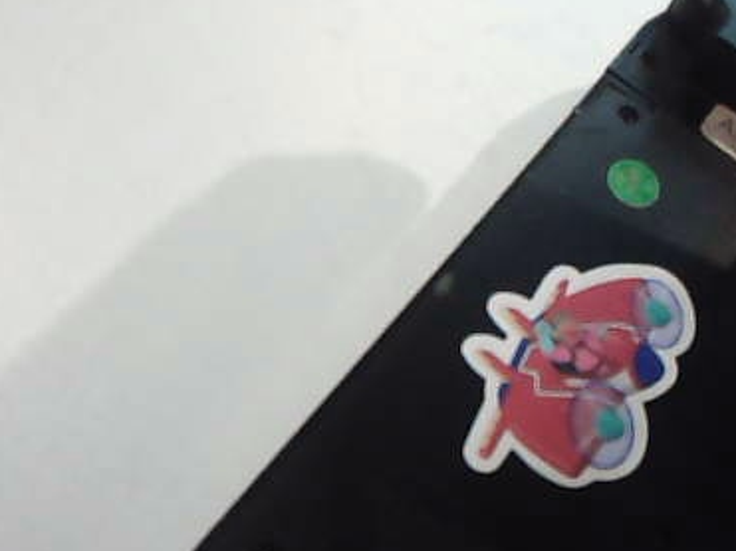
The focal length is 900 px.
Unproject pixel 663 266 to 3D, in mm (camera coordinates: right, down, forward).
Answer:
(50, -2, 150)

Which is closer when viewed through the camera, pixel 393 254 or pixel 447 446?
pixel 447 446

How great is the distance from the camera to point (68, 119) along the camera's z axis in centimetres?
17.2

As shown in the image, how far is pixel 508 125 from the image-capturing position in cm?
19.3

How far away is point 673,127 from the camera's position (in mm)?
164

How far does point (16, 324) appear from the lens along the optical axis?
0.508ft

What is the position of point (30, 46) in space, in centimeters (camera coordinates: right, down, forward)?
(-6.2, -4.2, 17.7)

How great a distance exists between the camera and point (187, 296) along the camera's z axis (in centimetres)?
16.3

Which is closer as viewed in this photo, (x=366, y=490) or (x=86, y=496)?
(x=366, y=490)

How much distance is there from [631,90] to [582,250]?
0.124 feet

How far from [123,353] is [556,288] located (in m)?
0.073

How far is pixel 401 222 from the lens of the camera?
7.00 inches

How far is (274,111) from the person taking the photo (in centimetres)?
18.2

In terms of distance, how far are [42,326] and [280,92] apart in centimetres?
6.5

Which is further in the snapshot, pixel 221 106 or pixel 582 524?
pixel 221 106

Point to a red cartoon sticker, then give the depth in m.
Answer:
(576,373), 0.138 m

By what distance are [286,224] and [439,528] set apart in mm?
71

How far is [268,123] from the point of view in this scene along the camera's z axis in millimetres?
180
